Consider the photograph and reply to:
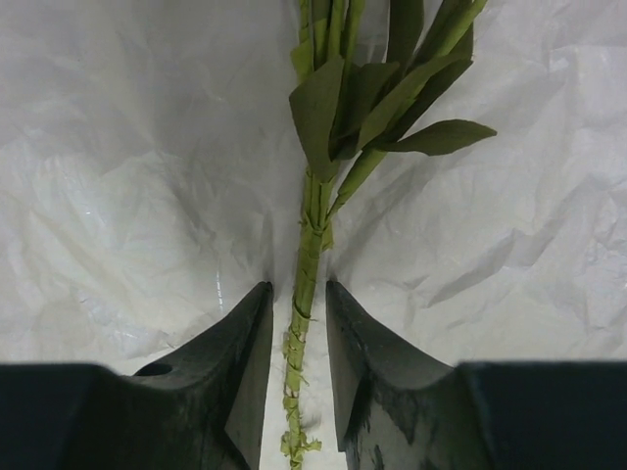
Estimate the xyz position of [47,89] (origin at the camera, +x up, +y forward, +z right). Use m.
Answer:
(0.040, 0.114, -0.074)

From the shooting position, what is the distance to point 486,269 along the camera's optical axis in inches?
5.62

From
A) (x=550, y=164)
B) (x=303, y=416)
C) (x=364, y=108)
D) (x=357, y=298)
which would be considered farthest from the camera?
(x=303, y=416)

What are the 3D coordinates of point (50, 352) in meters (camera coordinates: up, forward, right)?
(-0.047, 0.165, -0.106)

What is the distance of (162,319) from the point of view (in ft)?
0.510

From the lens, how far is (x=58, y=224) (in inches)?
5.30

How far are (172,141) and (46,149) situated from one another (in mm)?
38

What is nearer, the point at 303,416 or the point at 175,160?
the point at 175,160

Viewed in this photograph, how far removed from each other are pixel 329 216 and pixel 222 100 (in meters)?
0.045

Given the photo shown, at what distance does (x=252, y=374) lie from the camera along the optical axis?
0.090 meters

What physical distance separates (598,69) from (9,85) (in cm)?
15.9

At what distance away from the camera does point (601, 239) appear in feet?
0.449

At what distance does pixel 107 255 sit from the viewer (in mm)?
141

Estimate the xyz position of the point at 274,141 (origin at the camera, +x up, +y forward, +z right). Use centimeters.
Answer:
(2.7, 12.2, -1.1)

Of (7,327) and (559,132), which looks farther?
(7,327)

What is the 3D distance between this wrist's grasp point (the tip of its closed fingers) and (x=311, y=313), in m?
0.010

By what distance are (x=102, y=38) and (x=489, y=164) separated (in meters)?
0.112

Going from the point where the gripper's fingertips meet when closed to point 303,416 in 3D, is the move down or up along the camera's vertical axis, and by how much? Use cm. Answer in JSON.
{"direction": "down", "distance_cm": 5.9}

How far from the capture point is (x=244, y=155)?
0.124 meters

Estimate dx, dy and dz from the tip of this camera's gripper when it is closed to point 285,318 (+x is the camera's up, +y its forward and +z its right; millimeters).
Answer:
(-11, 6, -5)

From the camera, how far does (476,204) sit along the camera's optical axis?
0.432 feet

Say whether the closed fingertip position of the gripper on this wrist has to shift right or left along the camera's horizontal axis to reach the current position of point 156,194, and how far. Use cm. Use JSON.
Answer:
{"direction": "left", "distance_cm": 4.3}

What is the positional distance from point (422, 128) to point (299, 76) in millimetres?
37

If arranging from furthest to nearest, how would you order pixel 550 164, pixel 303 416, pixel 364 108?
pixel 303 416 > pixel 550 164 > pixel 364 108

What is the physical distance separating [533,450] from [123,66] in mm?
122

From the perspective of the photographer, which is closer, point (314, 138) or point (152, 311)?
point (314, 138)

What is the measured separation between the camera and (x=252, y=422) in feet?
0.299
